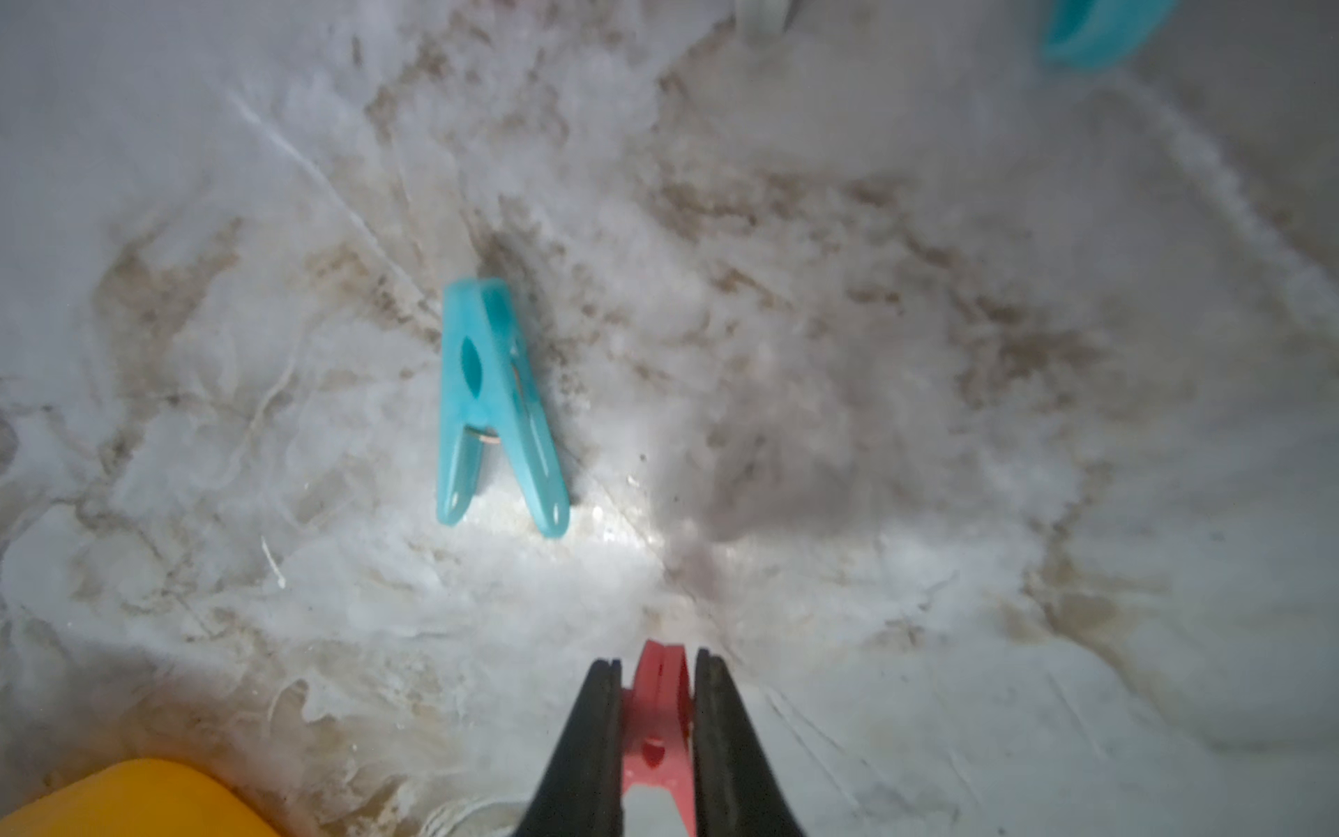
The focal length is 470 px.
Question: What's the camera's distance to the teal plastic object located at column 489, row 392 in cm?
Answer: Depth: 9.6 centimetres.

